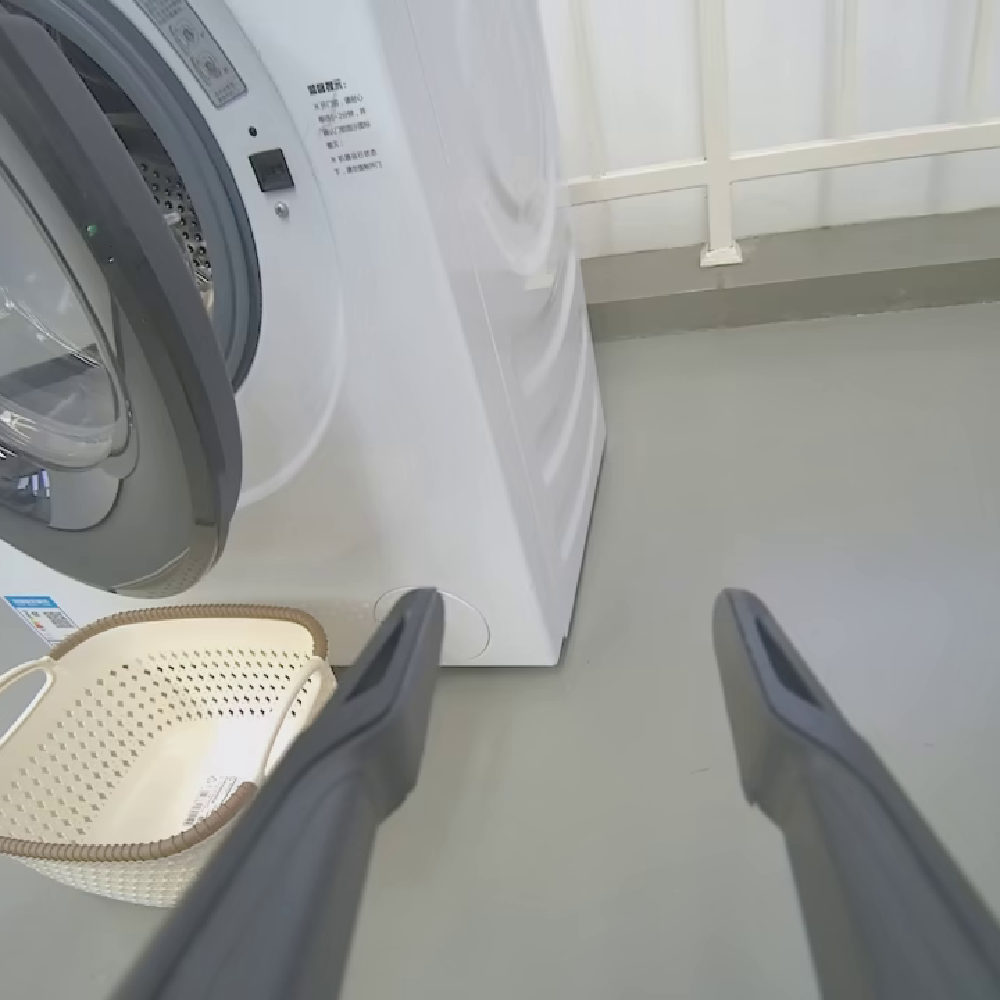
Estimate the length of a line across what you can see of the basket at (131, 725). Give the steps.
True size: about 23.7 cm
Edge pixels: (28, 864), (223, 604)
Size in pixels = sqrt((223 - 28)^2 + (864 - 604)^2) = 325 px
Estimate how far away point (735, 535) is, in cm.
74.8
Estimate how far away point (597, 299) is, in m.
1.16
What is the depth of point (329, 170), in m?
0.38
